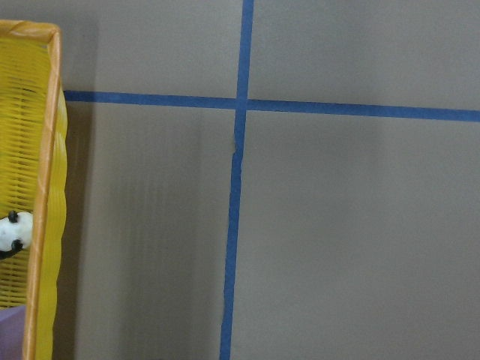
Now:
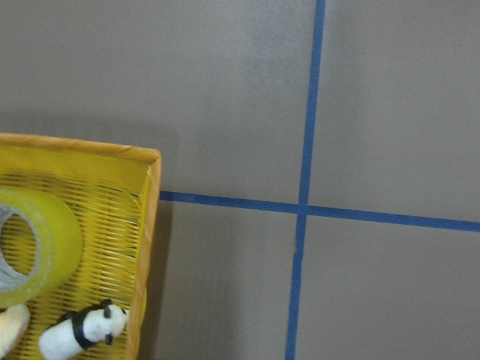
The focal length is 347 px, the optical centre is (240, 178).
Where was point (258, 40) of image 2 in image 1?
out of view
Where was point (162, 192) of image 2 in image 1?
[83, 92]
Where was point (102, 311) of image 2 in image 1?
[8, 216]
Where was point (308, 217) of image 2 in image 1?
[248, 112]
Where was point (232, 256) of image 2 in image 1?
[165, 160]
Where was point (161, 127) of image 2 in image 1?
[78, 18]
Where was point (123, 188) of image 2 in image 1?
[36, 87]
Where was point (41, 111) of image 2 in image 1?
out of view
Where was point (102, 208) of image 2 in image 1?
[15, 112]
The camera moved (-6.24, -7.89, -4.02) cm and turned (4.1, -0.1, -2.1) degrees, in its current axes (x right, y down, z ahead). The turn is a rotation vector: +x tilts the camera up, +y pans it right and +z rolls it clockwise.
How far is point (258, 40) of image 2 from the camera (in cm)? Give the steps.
In image 1: out of view, so can't triangulate
Depth ≈ 38.4 cm
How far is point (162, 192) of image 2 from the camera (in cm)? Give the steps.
In image 1: (83, 92)
Lens distortion: small
Corrected for the turn = (83, 92) rotated by (-4.1, 0.1, 2.1) degrees = (89, 112)
Parallax in y = 112 - 192 = -80 px
Pixels from centre = 112 - 178 = -66 px
Depth = (focal length · move down - pixels from centre · move ahead) / parallax = (347 · (-7.89) - (-66) · (-4.02)) / (-80) = (-2737.83 - 265.32) / (-80) = -3003.15 / (-80) = 37.5 cm
